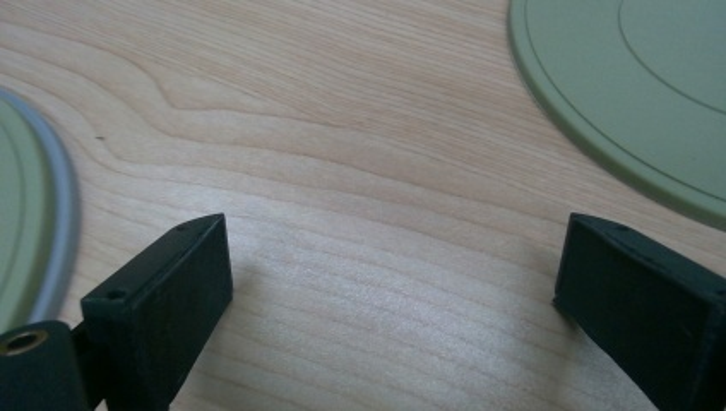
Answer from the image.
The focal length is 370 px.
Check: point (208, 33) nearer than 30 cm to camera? yes
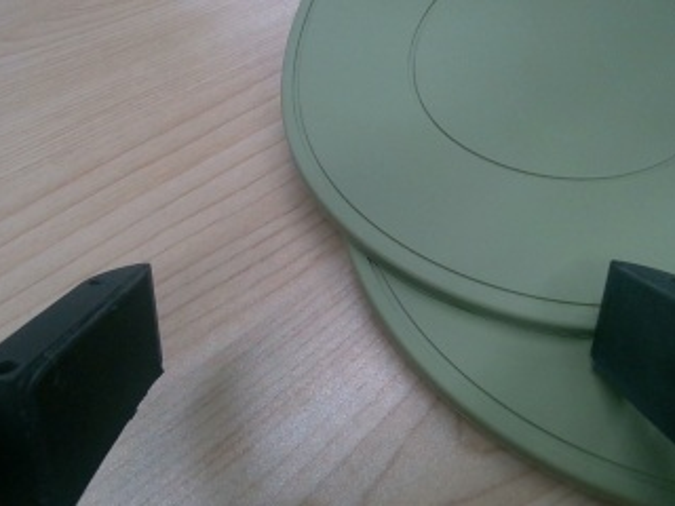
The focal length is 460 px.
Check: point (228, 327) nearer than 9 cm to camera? no
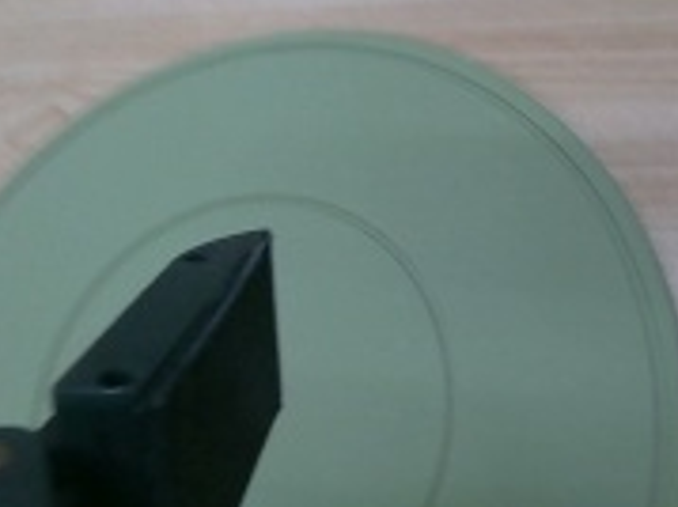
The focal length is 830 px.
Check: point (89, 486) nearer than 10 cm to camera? yes
